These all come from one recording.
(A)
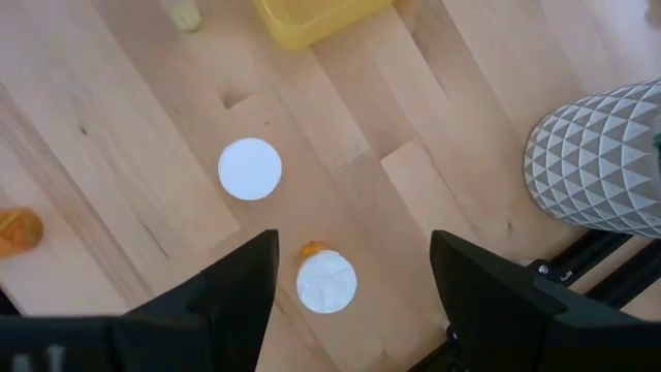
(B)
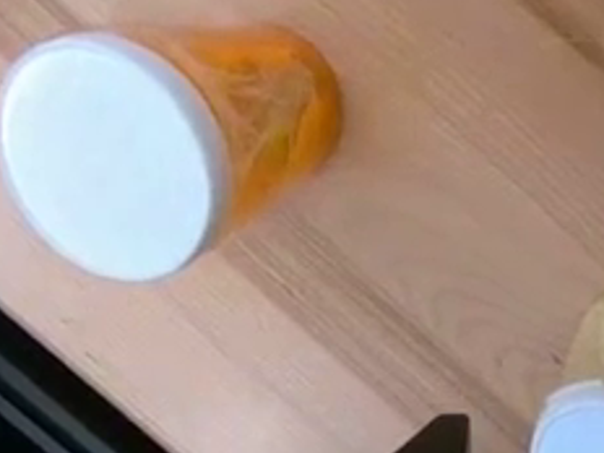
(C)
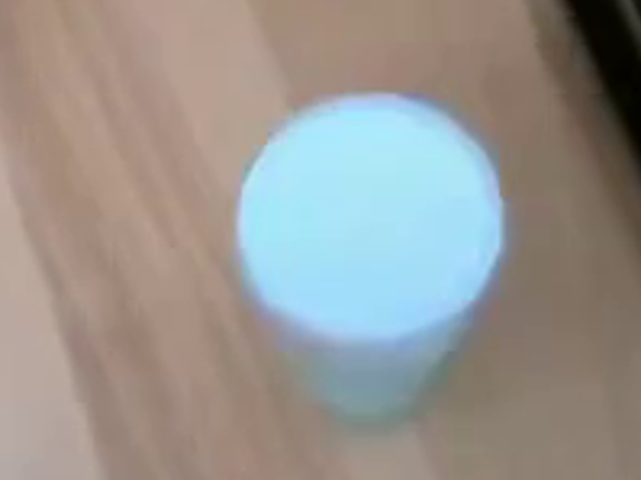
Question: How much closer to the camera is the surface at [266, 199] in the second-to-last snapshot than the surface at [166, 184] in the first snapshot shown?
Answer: 10.9 centimetres

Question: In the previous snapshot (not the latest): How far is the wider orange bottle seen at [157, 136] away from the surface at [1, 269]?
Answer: 13.6 centimetres

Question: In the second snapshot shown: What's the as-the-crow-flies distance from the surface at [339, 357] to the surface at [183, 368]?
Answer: 5.0 centimetres

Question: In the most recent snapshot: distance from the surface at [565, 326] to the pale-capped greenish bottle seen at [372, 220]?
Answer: 7.0 centimetres

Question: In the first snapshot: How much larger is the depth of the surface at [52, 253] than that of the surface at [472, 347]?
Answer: 19.2 centimetres

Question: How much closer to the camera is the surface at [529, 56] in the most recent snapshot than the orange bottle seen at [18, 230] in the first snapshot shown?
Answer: 7.6 centimetres

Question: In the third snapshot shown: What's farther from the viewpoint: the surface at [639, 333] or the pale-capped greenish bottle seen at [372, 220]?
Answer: The surface at [639, 333]

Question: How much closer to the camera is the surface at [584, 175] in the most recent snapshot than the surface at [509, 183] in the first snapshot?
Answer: 16.8 centimetres

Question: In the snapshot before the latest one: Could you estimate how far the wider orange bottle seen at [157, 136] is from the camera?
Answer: 15.3 centimetres

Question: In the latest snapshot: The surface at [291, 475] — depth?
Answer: 15.7 centimetres

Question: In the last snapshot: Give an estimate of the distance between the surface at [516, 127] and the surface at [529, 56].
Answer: 1.3 centimetres

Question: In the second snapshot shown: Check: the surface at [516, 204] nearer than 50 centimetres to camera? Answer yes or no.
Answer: Yes

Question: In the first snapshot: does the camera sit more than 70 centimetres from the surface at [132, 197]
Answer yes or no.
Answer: No

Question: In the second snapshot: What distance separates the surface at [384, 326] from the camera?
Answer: 22.4 centimetres

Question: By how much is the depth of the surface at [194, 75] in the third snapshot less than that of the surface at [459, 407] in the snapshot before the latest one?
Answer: 4.3 centimetres

